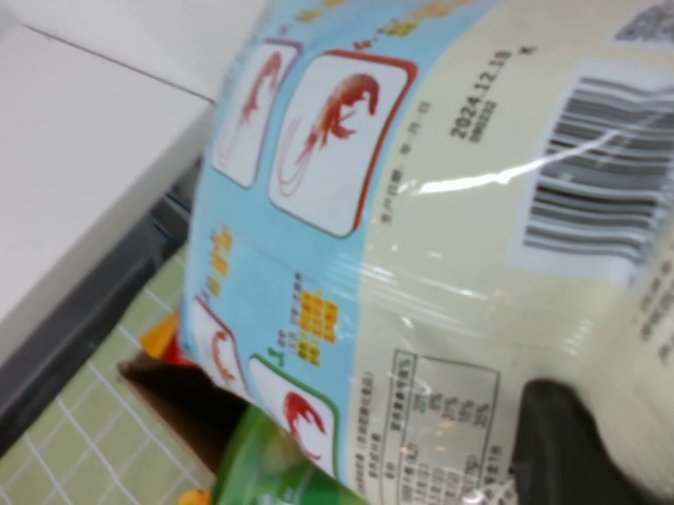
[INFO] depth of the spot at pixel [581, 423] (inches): 4
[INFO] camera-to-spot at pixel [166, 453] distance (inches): 17
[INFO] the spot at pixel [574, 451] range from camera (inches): 4
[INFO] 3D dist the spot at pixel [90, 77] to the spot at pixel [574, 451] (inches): 29
